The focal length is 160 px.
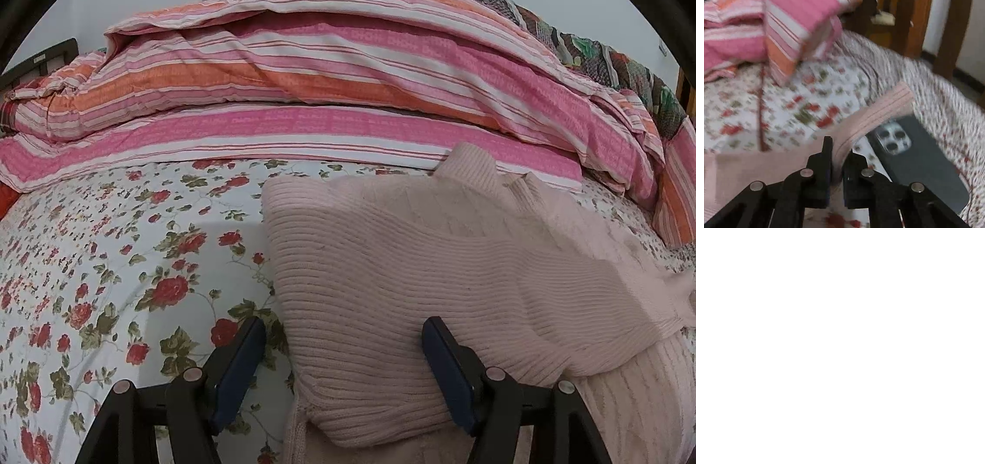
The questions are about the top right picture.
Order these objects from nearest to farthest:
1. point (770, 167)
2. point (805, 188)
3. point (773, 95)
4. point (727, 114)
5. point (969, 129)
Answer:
point (805, 188) → point (770, 167) → point (969, 129) → point (727, 114) → point (773, 95)

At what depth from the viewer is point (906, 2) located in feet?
0.820

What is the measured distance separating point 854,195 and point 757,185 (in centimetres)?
4.7

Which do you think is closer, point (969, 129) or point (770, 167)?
point (770, 167)

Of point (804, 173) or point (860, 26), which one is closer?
point (804, 173)

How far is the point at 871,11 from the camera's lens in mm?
344

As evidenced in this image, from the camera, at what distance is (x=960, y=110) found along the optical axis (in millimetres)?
197

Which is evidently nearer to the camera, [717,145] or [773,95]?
[717,145]

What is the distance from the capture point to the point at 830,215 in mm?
126

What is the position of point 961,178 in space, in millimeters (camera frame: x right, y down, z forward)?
(138, 79, 142)

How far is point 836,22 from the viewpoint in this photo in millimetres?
366

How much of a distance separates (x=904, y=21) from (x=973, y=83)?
191.5 cm

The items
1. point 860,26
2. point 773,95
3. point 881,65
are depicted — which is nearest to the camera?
point 773,95

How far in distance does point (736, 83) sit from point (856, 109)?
268mm

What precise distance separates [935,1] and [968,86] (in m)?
1.112

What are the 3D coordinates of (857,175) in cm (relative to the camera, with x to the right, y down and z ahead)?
(0.7, 3.3, 8.2)

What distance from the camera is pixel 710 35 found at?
0.735 ft

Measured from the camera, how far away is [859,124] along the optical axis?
9.5 centimetres

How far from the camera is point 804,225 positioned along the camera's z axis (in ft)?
0.382

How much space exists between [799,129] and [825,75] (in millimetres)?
131

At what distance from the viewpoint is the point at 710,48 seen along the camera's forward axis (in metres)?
0.235

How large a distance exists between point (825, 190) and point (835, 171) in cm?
2.4

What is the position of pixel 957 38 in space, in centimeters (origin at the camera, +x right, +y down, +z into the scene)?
(20.5, -12.8, 21.2)
